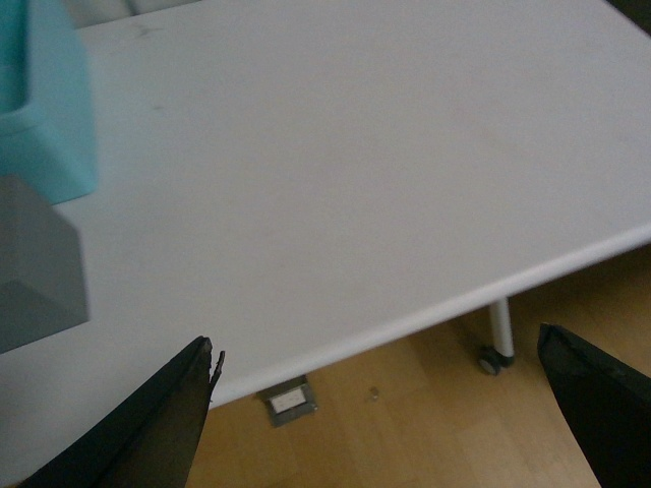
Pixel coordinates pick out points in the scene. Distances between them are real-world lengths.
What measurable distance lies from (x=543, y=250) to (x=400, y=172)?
140mm

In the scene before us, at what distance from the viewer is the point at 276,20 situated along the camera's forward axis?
0.497 m

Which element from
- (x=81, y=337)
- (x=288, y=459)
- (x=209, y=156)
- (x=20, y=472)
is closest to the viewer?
(x=20, y=472)

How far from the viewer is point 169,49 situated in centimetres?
47.6

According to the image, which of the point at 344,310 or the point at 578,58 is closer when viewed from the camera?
the point at 344,310

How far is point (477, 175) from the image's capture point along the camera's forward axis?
0.373 metres

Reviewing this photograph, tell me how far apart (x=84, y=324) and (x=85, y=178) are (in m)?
0.134

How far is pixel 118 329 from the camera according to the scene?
0.311m

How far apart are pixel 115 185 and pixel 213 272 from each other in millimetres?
141

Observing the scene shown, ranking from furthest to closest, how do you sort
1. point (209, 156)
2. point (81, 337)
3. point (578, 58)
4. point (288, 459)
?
point (288, 459) > point (578, 58) > point (209, 156) > point (81, 337)

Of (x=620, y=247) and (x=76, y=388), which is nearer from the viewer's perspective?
(x=76, y=388)

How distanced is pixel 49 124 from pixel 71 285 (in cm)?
12.3

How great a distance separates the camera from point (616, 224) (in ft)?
1.116

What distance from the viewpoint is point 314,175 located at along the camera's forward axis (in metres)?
0.379

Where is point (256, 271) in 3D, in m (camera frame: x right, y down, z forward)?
(-0.057, 0.019, 0.332)

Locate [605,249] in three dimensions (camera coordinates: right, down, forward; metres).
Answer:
(0.230, 0.001, 0.331)

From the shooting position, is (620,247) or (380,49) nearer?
(620,247)

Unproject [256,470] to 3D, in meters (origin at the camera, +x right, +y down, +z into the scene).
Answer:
(-0.152, 0.486, 0.883)

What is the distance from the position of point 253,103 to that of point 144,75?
13.7cm

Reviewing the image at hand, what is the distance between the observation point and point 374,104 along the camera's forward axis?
423 mm

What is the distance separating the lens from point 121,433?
2.58 inches

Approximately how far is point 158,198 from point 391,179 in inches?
8.46

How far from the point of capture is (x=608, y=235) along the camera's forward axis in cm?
33.5
